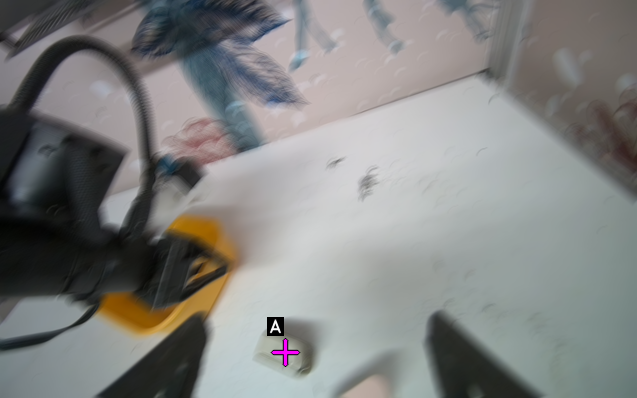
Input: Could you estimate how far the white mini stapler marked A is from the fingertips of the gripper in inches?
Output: ~7.0 inches
